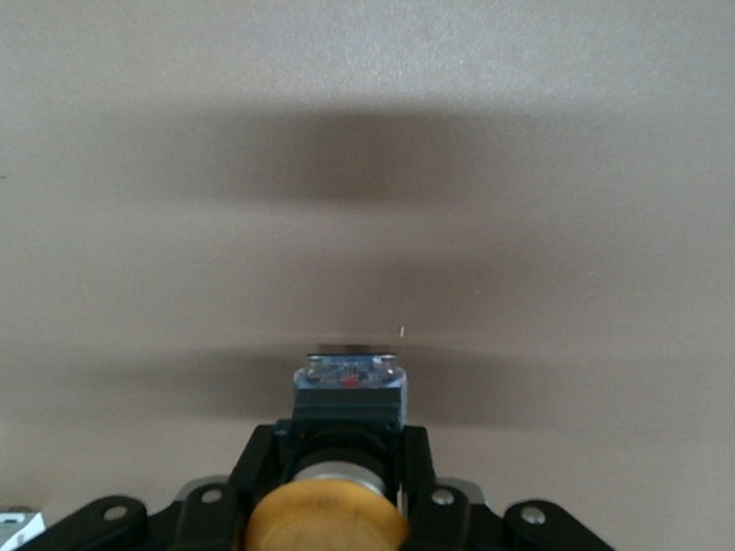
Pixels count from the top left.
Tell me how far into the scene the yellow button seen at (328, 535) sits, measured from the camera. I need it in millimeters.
Roughly 113 mm.
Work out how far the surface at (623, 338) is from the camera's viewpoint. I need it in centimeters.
Roughly 18.5 cm.
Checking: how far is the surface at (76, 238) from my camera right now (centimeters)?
Roughly 18.7 cm.
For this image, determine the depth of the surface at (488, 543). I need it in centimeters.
Roughly 10.8 cm.
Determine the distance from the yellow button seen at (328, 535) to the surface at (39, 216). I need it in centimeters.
Roughly 15.2 cm.
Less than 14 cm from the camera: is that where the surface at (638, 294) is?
No.
